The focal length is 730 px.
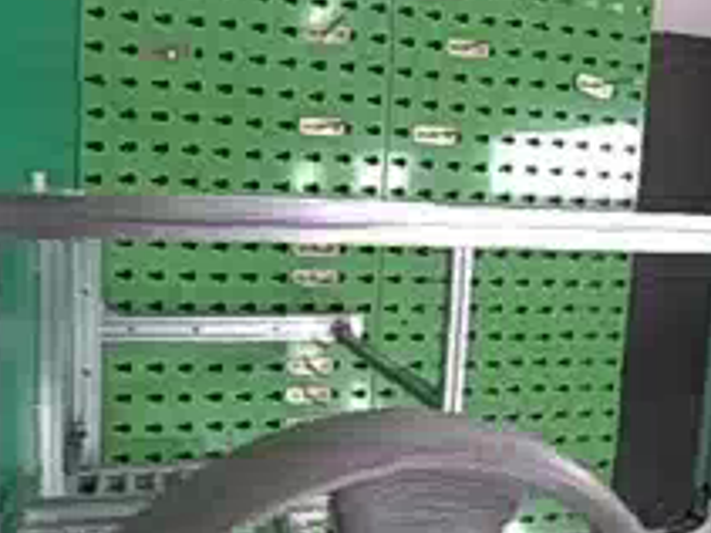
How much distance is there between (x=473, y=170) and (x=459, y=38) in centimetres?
22.4

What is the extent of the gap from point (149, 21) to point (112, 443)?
67.0cm

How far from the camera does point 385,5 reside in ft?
3.980

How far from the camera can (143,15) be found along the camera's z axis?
3.605ft

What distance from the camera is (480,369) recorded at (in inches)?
52.55

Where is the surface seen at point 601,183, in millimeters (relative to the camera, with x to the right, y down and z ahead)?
(447, -151, 1372)

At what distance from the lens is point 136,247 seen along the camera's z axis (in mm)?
1129

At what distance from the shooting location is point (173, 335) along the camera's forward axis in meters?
1.130

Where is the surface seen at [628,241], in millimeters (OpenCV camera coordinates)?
(148, -14, 409)

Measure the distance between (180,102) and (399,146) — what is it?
372mm

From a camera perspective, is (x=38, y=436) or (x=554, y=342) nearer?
(x=38, y=436)

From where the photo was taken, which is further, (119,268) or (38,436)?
(119,268)

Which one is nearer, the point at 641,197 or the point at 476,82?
the point at 476,82

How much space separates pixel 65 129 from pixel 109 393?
1.389 feet

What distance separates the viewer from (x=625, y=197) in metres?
1.389

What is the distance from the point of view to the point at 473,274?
1311 mm

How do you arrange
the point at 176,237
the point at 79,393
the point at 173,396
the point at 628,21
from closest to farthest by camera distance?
the point at 176,237, the point at 79,393, the point at 173,396, the point at 628,21

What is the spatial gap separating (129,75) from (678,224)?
90.7 centimetres

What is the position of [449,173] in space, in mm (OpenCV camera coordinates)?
(160, -160, 1279)

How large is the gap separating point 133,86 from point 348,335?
518 millimetres

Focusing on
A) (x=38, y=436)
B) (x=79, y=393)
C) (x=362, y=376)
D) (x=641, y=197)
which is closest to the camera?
(x=38, y=436)

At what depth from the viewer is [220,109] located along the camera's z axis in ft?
3.764

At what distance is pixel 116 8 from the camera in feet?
3.564
